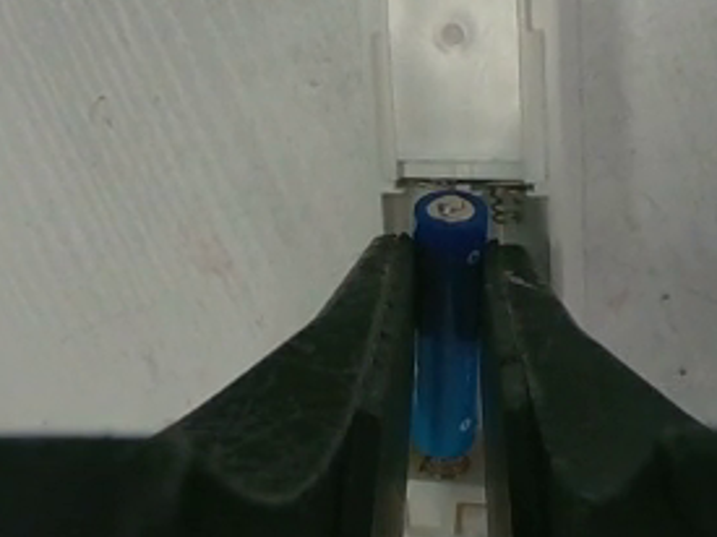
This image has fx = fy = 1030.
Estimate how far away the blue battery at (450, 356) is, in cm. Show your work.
Physical size ~ 3.9 cm
Opposite edges: (449, 460), (452, 191)
Size in pixels = sqrt((452 - 449)**2 + (460 - 191)**2) = 269 px
Distance from the camera = focal length * physical size / size in pixels = 1030 * 3.9 / 269 = 14.9 cm
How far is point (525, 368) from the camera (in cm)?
9.6
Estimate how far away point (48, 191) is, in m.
0.190
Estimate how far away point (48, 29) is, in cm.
18.3
